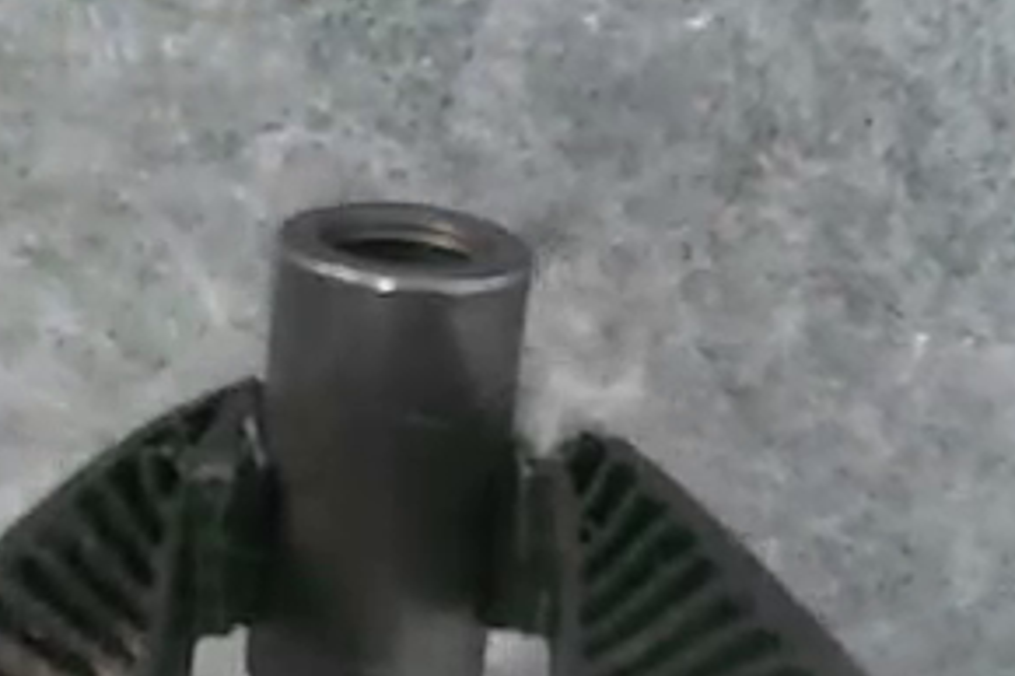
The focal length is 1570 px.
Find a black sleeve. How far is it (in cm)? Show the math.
Position in the image: (397, 390)
Opposite edges: (269, 459), (517, 474)
Size in pixels = √((517 - 269)² + (474 - 459)²) = 248 px
Physical size ≈ 1.9 cm
Depth = focal length × physical size / size in pixels = 1570 × 1.9 / 248 = 12.0 cm
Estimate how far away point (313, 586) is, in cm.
12.1
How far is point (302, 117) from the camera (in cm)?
14.2
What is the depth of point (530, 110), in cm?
14.5
